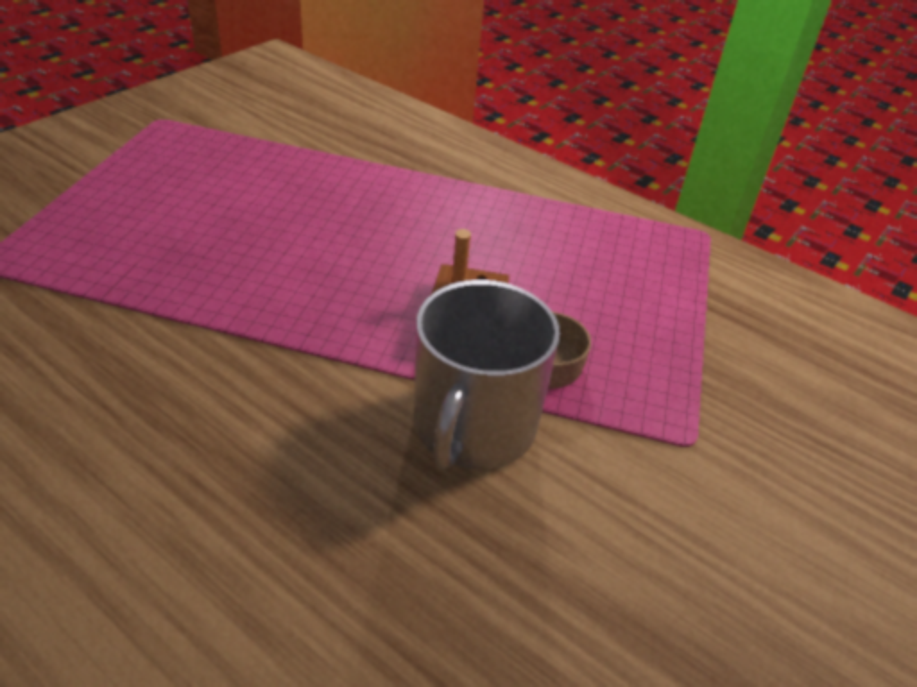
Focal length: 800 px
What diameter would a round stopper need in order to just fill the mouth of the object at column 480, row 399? 7.9 cm
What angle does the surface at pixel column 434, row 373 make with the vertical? 0°
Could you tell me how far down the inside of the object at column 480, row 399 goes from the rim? 7.8 cm
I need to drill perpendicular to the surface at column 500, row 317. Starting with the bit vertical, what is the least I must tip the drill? 90°
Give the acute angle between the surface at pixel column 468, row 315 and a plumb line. 0°
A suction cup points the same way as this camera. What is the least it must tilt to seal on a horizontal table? 48°
